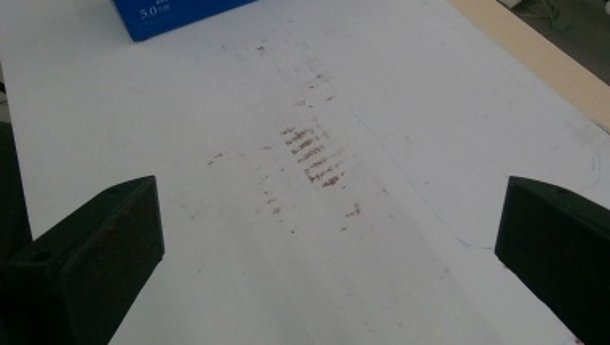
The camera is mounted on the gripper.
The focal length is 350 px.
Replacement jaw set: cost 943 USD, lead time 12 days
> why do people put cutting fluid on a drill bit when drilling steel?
It cools and lubricates the bit so it cuts cleaner and lasts longer.
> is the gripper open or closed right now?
Open, jaws spread wide
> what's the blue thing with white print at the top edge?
A box, partly in view
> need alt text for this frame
Two dark gripper jaws over a white surface with reddish-brown scuff marks.
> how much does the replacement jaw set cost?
943 USD
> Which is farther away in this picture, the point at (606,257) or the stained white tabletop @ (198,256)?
My answer is the stained white tabletop @ (198,256).
